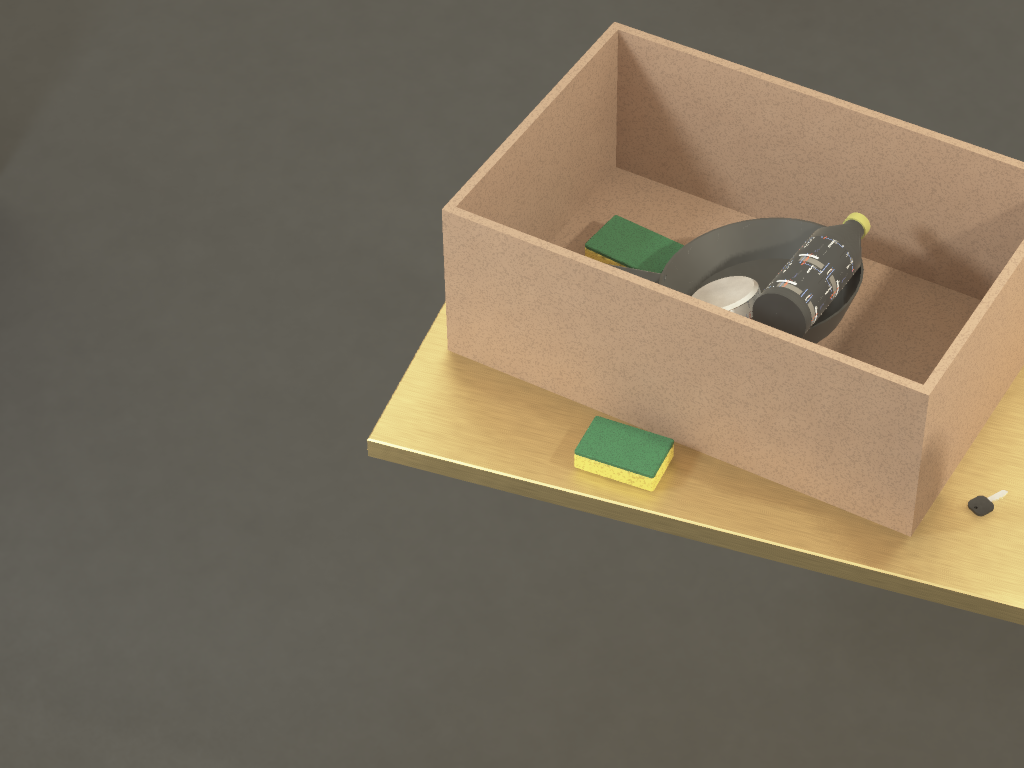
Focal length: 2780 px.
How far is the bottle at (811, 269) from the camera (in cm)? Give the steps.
Real size ≈ 6.6 cm
Endpoints: (794, 255), (838, 292)
Apparent size = √((838 − 794)² + (292 − 255)²) = 57 px
Distance = focal length × real size / apparent size = 2780 × 6.6 / 57 = 321.9 cm
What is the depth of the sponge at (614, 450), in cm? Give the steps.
Real size ≈ 10.2 cm
Endpoints: (581, 440), (667, 466)
Apparent size = √((667 − 581)² + (466 − 440)²) = 90 px
Distance = focal length × real size / apparent size = 2780 × 10.2 / 90 = 315.1 cm
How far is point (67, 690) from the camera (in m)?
3.747
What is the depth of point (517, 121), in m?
4.596
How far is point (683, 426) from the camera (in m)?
3.152
